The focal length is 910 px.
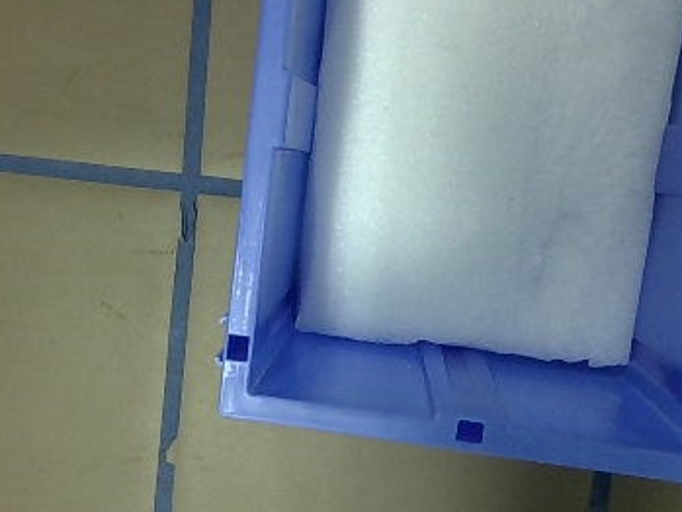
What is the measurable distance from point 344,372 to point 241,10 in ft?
0.653

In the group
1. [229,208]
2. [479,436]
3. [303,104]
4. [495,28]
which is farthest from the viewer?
[229,208]

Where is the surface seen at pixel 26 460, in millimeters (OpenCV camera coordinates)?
(-178, 116, 502)

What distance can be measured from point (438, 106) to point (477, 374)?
0.128 metres

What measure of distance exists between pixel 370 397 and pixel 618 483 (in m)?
0.193

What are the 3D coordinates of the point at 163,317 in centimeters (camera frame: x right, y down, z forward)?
(-9.7, 3.4, 48.9)

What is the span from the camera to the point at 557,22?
43.2cm

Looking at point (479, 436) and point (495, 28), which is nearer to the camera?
point (479, 436)

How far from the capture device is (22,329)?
0.493 meters

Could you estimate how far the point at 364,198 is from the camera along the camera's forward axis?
443 mm

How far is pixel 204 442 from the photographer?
0.496 metres

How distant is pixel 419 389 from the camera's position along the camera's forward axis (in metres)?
0.388

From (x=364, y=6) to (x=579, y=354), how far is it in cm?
19.8

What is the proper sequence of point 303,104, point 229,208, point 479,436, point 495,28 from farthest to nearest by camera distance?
point 229,208 → point 495,28 → point 303,104 → point 479,436

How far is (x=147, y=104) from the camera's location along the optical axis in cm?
47.7

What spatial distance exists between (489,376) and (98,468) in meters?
0.229

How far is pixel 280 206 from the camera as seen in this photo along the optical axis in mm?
377

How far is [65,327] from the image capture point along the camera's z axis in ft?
1.614

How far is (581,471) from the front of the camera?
19.30 inches

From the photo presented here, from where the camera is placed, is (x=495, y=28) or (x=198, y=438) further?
(x=198, y=438)

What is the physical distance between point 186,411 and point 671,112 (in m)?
0.291

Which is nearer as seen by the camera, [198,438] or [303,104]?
[303,104]

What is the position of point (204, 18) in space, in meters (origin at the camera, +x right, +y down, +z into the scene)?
(-0.071, -0.124, 0.472)
